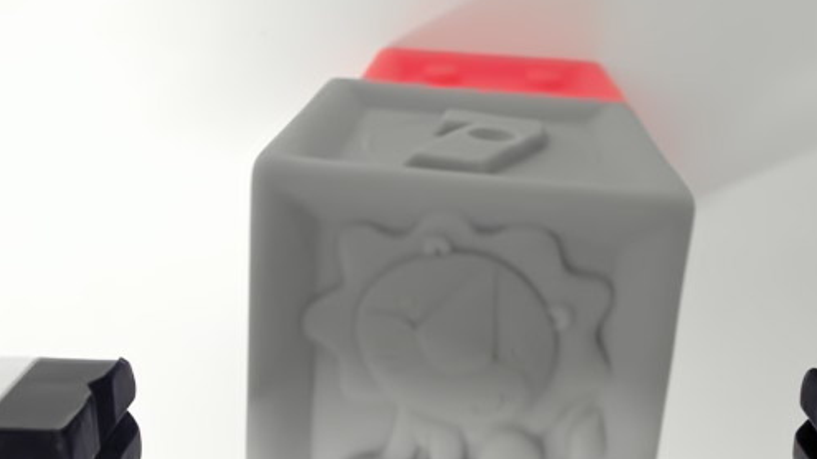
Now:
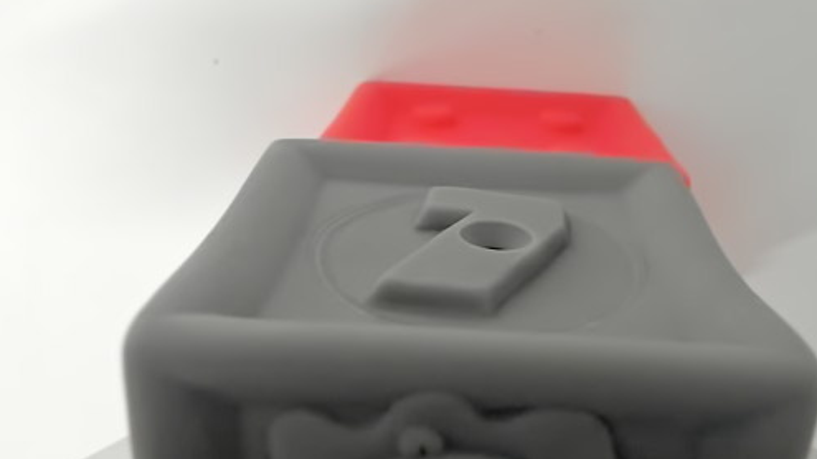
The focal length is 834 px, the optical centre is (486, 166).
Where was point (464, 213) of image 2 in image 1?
[469, 123]
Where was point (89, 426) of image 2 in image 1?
[155, 336]
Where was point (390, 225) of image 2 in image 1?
[415, 131]
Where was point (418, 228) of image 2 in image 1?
[436, 133]
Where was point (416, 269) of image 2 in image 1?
[436, 151]
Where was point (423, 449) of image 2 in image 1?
[438, 251]
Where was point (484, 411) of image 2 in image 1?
[477, 229]
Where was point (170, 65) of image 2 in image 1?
[228, 34]
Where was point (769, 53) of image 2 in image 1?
[712, 25]
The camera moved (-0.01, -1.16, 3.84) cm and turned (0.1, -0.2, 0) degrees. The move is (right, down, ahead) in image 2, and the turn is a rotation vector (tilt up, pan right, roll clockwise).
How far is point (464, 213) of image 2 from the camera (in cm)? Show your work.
Match in image 1: (469, 123)
Lens distortion: small
Without the rotation = (469, 123) rotated by (-0.1, 0.2, 0) degrees = (472, 124)
Parallax in y = 124 − 213 = -89 px
Pixels from centre = 124 − 166 = -42 px
Depth = (focal length × move down − pixels from centre × move ahead) ÷ parallax = (834 × (-1.16) − (-42) × 3.84) ÷ (-89) = (-967.44 − (-161.28)) ÷ (-89) = -806.16 ÷ (-89) = 9.1 cm
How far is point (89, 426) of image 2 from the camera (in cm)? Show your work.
Match in image 1: (155, 336)
Lens distortion: small
Without the rotation = (155, 336) rotated by (-0.1, 0.2, 0) degrees = (158, 337)
Parallax in y = 337 − 426 = -89 px
Pixels from centre = 337 − 166 = 171 px
Depth = (focal length × move down − pixels from centre × move ahead) ÷ parallax = (834 × (-1.16) − 171 × 3.84) ÷ (-89) = (-967.44 − 656.64) ÷ (-89) = -1624.08 ÷ (-89) = 18.2 cm
